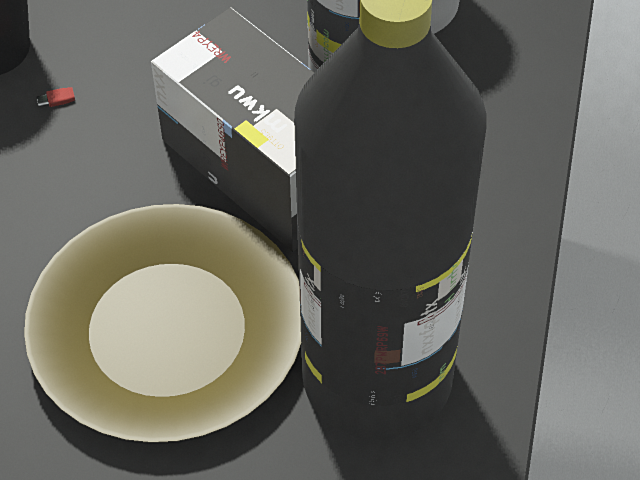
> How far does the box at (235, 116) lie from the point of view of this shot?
89cm.
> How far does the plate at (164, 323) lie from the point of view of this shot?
89cm.
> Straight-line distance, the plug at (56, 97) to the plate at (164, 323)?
19cm.
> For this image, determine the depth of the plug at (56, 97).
99cm.
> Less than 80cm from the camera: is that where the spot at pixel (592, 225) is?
No.
